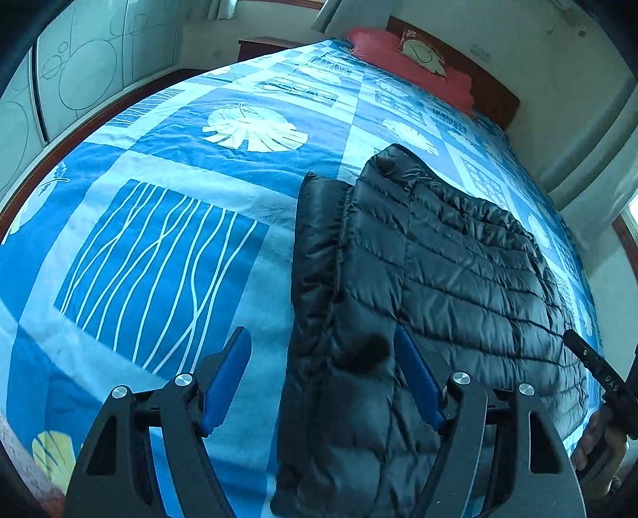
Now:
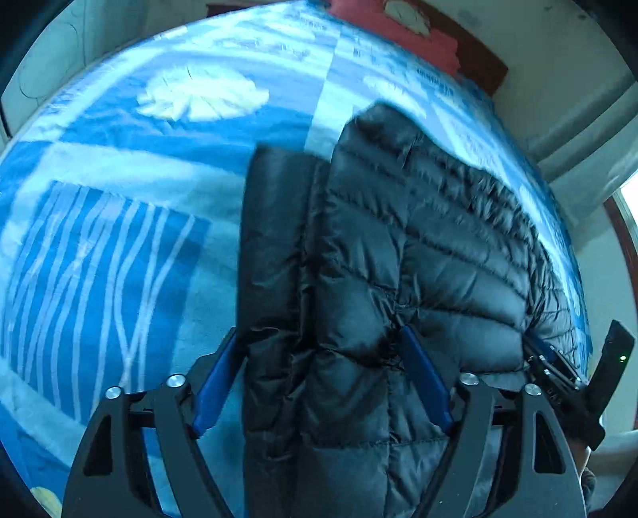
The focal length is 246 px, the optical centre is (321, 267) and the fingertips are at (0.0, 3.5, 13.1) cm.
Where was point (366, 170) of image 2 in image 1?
[378, 195]
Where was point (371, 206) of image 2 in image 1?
[383, 217]
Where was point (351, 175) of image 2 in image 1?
[368, 198]
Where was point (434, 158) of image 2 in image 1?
[435, 189]
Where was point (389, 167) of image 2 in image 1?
[396, 194]
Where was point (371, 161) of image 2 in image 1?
[382, 190]
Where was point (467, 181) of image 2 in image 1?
[462, 208]
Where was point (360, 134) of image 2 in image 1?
[376, 169]
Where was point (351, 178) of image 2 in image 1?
[370, 198]
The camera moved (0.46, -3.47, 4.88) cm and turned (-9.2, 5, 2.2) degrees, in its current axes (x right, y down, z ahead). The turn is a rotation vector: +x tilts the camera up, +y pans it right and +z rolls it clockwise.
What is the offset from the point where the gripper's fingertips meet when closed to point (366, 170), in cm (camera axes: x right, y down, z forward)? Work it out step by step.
Same point in image 1: (378, 195)
Lens distortion: small
Without the rotation = (378, 195) rotated by (9.2, -5, -2.2) degrees = (355, 149)
Parallax in y = 149 − 170 = -21 px
Pixels from centre = 149 − 267 = -118 px
Depth = (focal length × move down − pixels from centre × move ahead) ÷ parallax = (246 × (-3.47) − (-118) × 4.88) ÷ (-21) = (-853.62 − (-575.84)) ÷ (-21) = -277.78 ÷ (-21) = 13.2 cm
Right of the camera ≈ 2.5 cm
Down from the camera ≈ -5.6 cm
From the fingertips = (right, down, depth) − fingertips = (2.5, -5.6, 13.2) − (0.0, 3.5, 13.1) = (2.5, -9.1, 0.1) cm
If I closed now, would that point be between the fingertips? no
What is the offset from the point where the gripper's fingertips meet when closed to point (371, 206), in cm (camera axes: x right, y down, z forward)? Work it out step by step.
Same point in image 1: (383, 217)
Lens distortion: small
Without the rotation = (383, 217) rotated by (9.2, -5, -2.2) degrees = (360, 173)
Parallax in y = 173 − 206 = -33 px
Pixels from centre = 173 − 267 = -94 px
Depth = (focal length × move down − pixels from centre × move ahead) ÷ parallax = (246 × (-3.47) − (-94) × 4.88) ÷ (-33) = (-853.62 − (-458.72)) ÷ (-33) = -394.9 ÷ (-33) = 12.0 cm
Right of the camera = (x − centre x) × depth ÷ focal length = (371 − 321) × 12.0 ÷ 246 = 2.4 cm
Down from the camera = (y − centre y) × depth ÷ focal length = (206 − 267) × 12.0 ÷ 246 = -3.0 cm
From the fingertips = (right, down, depth) − fingertips = (2.4, -3.0, 12.0) − (0.0, 3.5, 13.1) = (2.4, -6.5, -1.1) cm
If I closed now, would that point be between the fingertips? no
